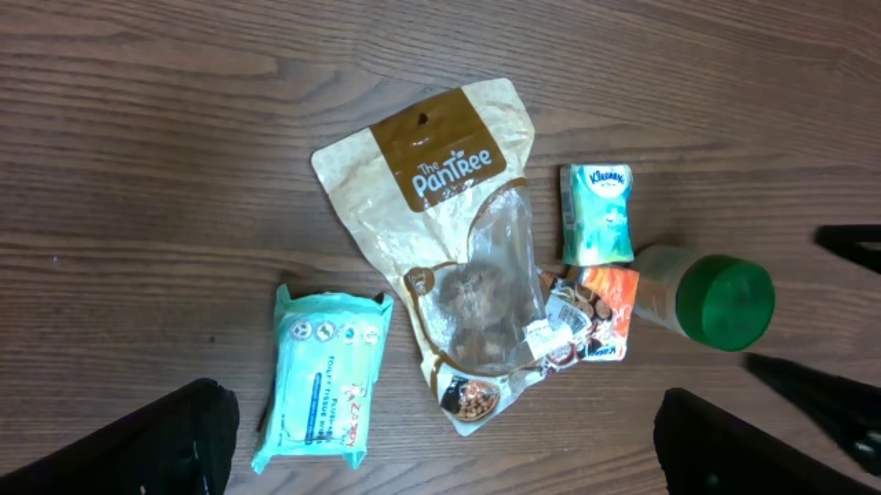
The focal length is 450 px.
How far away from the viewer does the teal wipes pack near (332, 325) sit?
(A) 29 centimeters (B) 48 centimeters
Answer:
A
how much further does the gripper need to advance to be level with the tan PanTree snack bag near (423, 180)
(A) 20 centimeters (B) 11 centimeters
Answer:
A
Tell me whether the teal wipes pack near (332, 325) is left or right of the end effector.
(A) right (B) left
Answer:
B
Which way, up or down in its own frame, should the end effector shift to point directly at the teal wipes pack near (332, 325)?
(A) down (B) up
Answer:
A
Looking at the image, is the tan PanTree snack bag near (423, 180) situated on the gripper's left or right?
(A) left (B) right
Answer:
A
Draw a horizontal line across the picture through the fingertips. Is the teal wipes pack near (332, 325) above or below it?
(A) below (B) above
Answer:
B
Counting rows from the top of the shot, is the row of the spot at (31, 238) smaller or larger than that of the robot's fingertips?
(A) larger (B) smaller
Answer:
B
